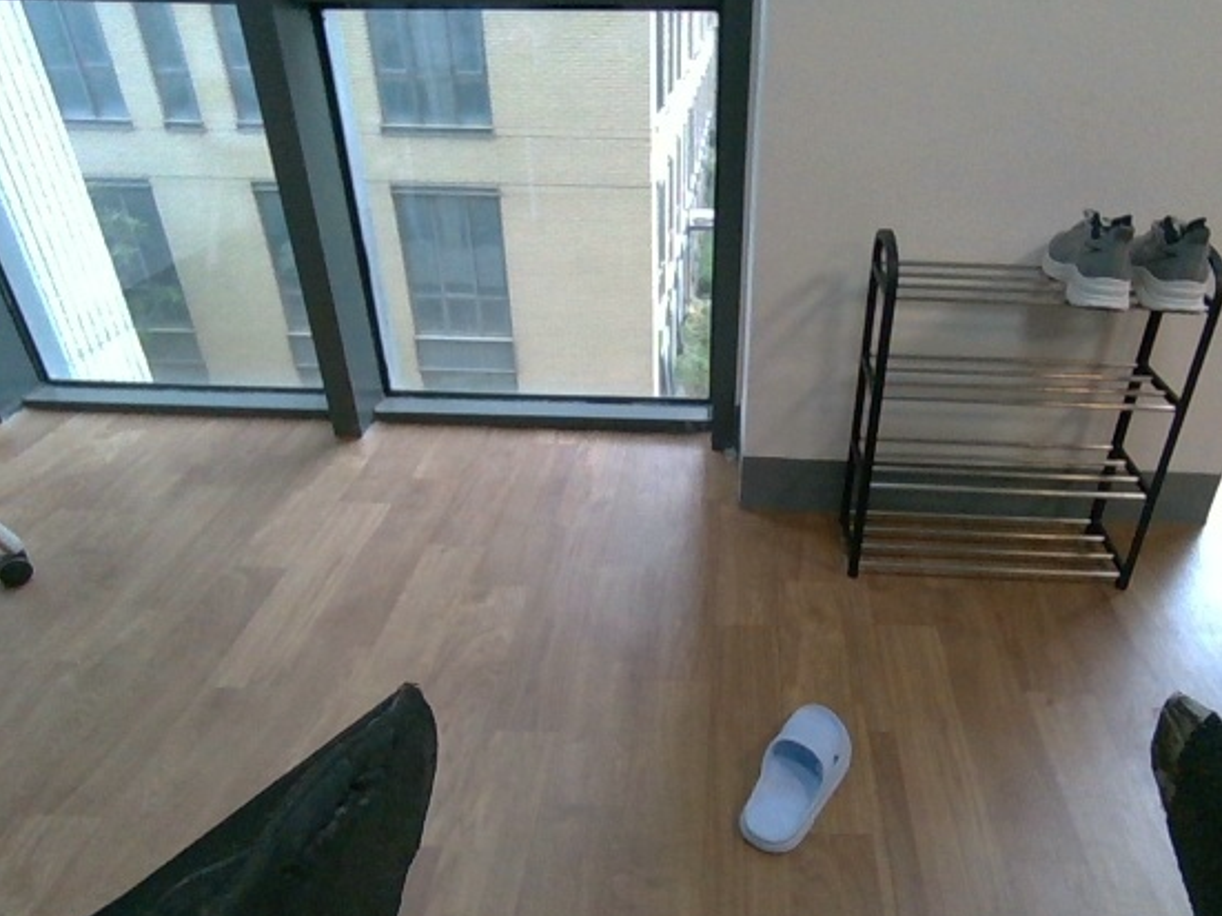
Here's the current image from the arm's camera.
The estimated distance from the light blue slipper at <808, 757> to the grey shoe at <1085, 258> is 794 mm.
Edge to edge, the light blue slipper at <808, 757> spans 86 mm.
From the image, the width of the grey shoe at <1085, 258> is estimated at 125 mm.
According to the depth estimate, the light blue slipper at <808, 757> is 1010 mm from the camera.
